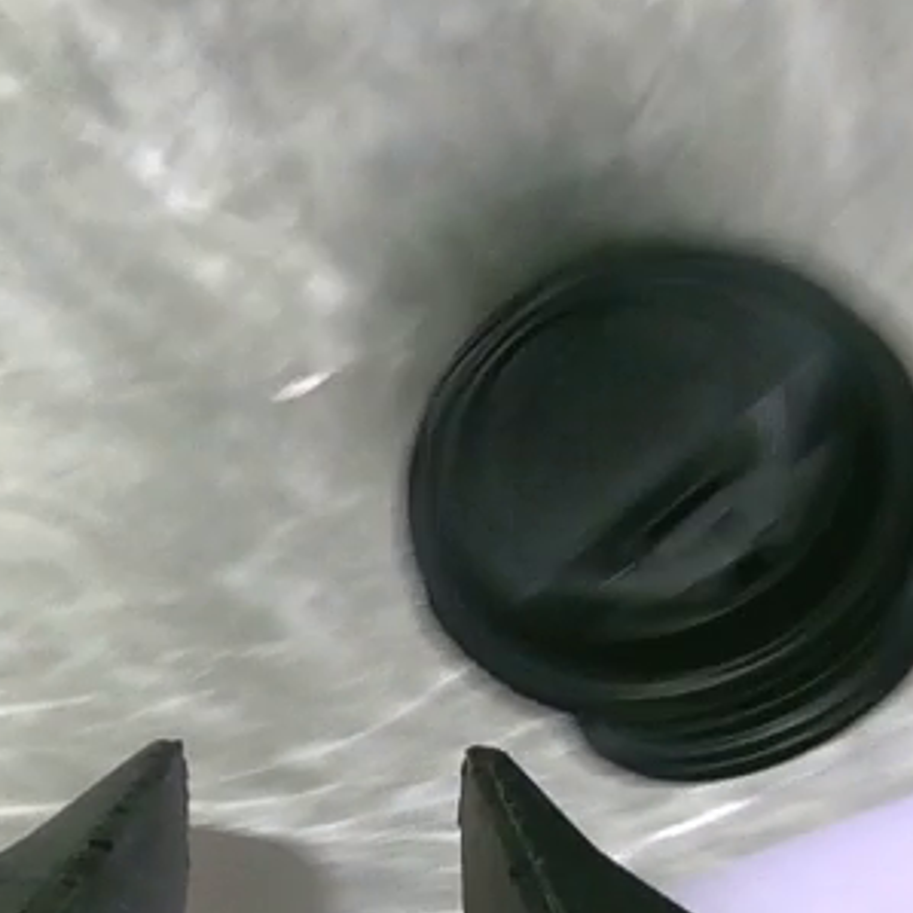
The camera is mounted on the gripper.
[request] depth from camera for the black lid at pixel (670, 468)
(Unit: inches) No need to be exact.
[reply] The black lid at pixel (670, 468) sits about 9 inches away.
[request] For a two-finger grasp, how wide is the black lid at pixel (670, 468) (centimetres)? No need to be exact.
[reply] 9 centimetres
